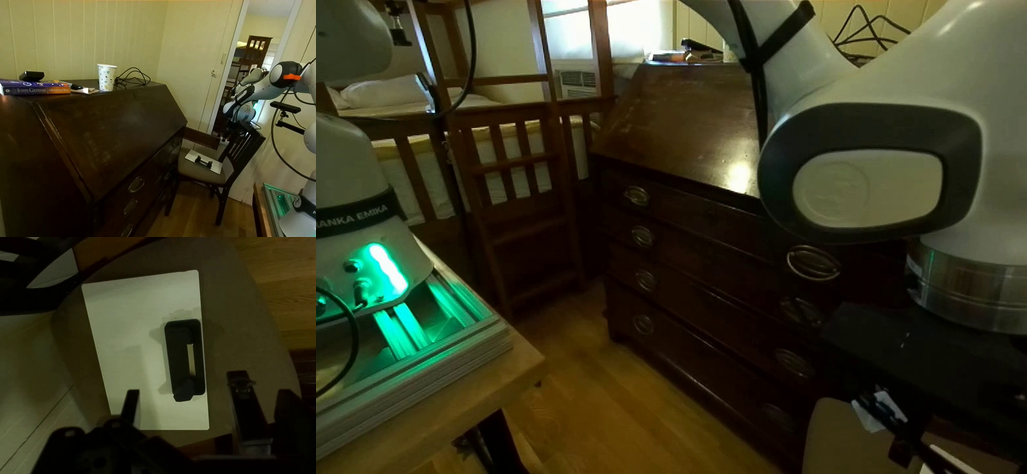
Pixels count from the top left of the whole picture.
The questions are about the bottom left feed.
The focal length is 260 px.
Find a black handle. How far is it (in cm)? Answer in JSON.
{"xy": [177, 350], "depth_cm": 43.5}
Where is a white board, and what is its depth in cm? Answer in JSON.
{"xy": [124, 325], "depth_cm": 45.0}
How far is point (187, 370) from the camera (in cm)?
44.9
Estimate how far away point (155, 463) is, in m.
0.084
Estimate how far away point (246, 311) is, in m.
0.415
